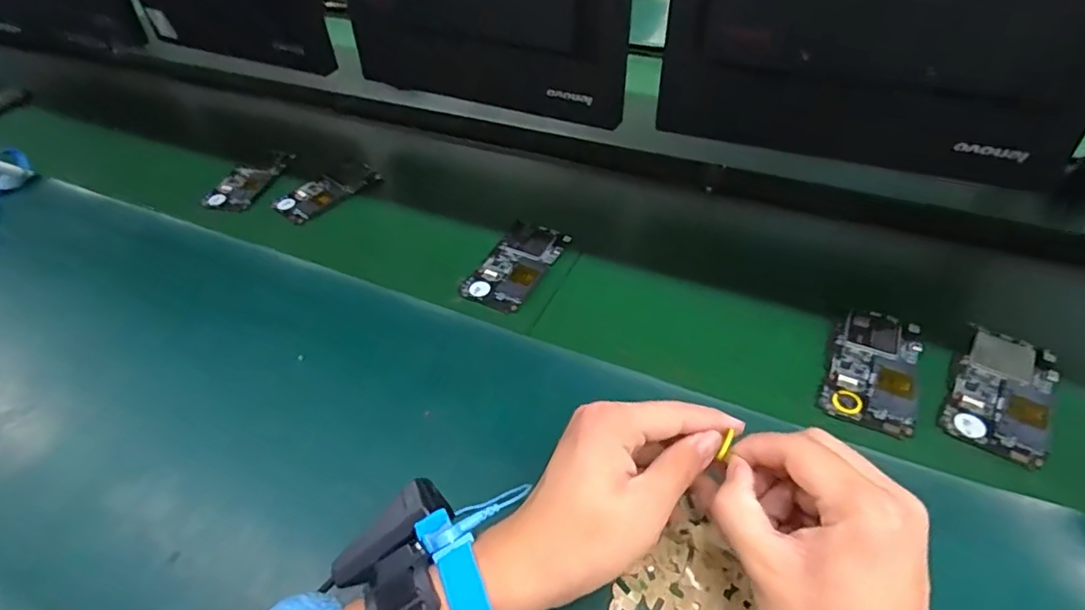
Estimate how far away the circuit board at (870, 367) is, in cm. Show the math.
Endpoints: (884, 314), (864, 426)
Physical size ≈ 9.3 cm
Apparent size = √((884 - 864)² + (426 - 314)²) = 114 px
Focal length ≈ 570 px
Distance from the camera = focal length × physical size / apparent size = 570 × 9.3 / 114 = 46.5 cm
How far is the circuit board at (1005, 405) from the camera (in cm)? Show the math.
Endpoints: (1023, 340), (986, 450)
Physical size ≈ 9.0 cm
Apparent size = √((1023 - 986)² + (450 - 340)²) = 116 px
Distance from the camera = focal length × physical size / apparent size = 570 × 9.0 / 116 = 44.2 cm
